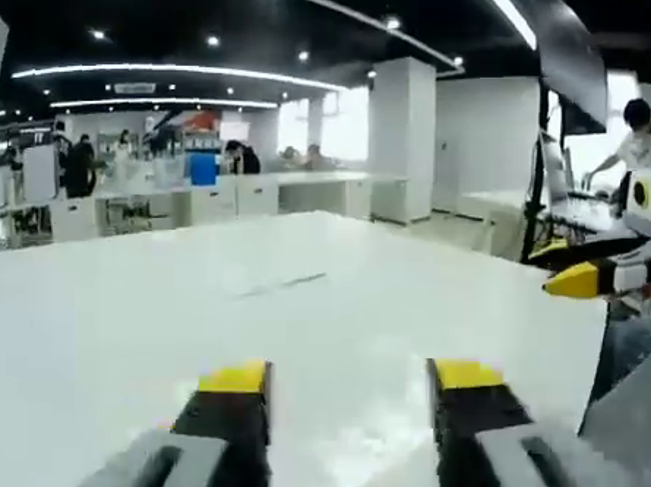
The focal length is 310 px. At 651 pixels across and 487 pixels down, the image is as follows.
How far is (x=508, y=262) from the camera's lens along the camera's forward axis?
2.694ft

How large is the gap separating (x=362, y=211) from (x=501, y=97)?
3012 mm

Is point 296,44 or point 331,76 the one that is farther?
point 331,76

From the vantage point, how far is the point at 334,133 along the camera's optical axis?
5814mm

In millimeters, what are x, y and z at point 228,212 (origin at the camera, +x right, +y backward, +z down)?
(-880, -2714, -268)

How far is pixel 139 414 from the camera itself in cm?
26.9

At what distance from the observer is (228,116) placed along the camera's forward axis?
18.531 feet

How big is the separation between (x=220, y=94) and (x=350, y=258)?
6064 mm

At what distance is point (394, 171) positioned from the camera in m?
4.615

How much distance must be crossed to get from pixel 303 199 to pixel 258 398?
362.4 centimetres

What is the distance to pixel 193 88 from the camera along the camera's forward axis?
533.2cm

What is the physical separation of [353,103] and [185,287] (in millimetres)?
5816

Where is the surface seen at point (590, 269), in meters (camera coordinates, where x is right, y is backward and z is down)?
(0.221, -0.189, 0.028)

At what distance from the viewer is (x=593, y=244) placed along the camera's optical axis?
0.242 m

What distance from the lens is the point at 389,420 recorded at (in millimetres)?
303

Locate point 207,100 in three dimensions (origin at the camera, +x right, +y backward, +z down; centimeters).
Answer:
(-245.7, -547.0, -284.0)

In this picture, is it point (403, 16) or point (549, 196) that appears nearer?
point (549, 196)

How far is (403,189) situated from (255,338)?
4.183 meters

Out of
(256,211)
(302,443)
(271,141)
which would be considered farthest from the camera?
(271,141)

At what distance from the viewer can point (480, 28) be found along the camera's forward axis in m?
2.954

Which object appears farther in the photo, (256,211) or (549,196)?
(256,211)

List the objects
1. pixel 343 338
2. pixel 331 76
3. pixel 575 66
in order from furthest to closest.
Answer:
1. pixel 331 76
2. pixel 575 66
3. pixel 343 338

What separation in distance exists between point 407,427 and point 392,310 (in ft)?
0.948
